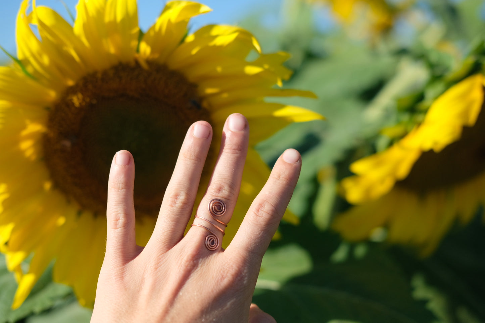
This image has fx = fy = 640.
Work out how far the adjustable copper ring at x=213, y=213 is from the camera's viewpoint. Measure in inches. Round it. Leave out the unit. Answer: 16
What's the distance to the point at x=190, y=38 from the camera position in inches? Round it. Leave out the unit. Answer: 18
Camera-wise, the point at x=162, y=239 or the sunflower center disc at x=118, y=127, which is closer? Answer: point at x=162, y=239
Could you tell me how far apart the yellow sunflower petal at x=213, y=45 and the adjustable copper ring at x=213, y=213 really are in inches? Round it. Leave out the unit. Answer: 5
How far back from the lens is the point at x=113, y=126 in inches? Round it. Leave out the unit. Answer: 20
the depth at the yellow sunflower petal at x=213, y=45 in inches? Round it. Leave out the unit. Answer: 18
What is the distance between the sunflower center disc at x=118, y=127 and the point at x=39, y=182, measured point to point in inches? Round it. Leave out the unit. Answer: 3
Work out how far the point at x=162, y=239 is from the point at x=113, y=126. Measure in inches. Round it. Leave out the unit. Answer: 5
